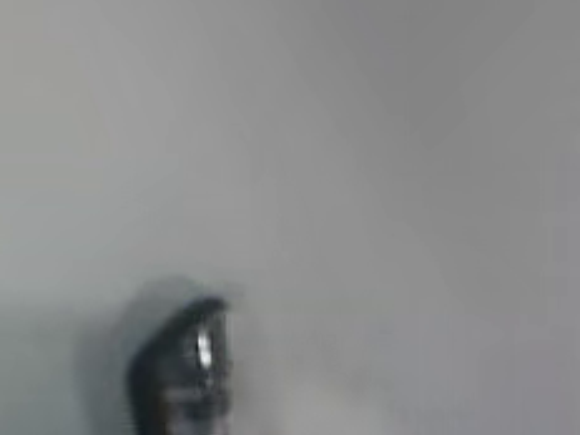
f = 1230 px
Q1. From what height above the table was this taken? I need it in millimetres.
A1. 134

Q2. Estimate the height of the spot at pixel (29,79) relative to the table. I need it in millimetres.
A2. 0

